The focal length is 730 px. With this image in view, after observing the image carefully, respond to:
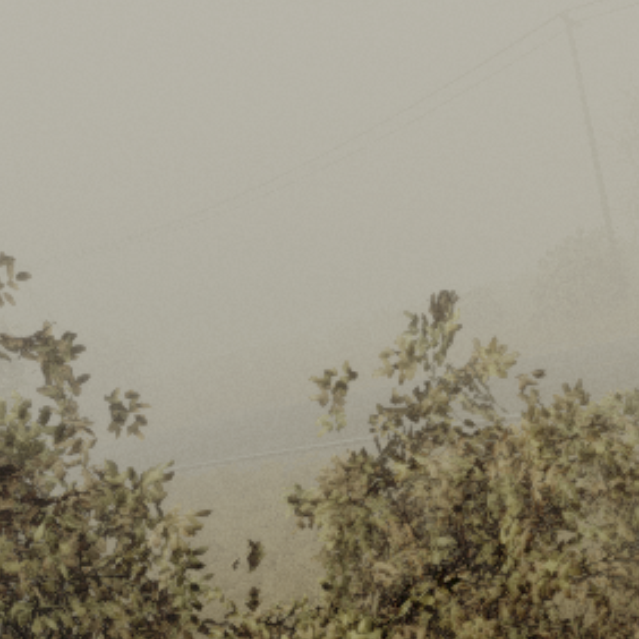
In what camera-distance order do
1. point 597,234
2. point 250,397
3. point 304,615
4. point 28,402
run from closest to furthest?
point 304,615 < point 28,402 < point 597,234 < point 250,397

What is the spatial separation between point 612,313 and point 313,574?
21.5 m

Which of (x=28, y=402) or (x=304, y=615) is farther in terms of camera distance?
(x=28, y=402)

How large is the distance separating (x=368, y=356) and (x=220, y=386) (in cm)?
1281

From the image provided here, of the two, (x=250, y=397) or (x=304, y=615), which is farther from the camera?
(x=250, y=397)

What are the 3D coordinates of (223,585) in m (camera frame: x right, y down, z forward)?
(-2.32, 6.46, 16.84)

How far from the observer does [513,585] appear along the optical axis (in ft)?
17.2

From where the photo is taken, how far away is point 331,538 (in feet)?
20.6

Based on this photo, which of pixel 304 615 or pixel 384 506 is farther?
pixel 384 506

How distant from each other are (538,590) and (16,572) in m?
4.21

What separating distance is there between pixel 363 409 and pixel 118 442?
1899 cm

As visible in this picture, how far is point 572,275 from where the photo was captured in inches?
1252

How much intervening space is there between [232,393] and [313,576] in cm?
3064

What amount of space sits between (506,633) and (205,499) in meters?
19.5

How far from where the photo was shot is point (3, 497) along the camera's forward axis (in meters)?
5.77

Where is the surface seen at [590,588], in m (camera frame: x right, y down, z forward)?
(2.32, 2.28, 5.69)

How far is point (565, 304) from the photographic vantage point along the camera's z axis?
102 ft

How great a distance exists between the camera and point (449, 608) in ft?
21.8

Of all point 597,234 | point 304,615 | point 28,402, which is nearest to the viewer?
point 304,615
